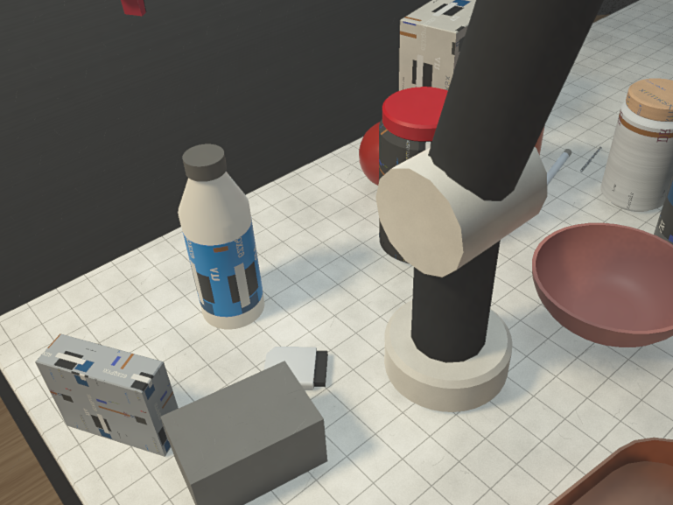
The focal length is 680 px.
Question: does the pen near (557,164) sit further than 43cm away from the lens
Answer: Yes

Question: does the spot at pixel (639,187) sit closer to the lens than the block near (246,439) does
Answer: No

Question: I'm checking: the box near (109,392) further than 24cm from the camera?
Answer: Yes

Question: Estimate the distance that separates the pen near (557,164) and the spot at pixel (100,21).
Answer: 58.3cm

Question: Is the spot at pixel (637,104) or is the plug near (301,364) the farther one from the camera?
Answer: The spot at pixel (637,104)

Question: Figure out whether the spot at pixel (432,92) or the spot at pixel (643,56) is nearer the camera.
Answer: The spot at pixel (432,92)

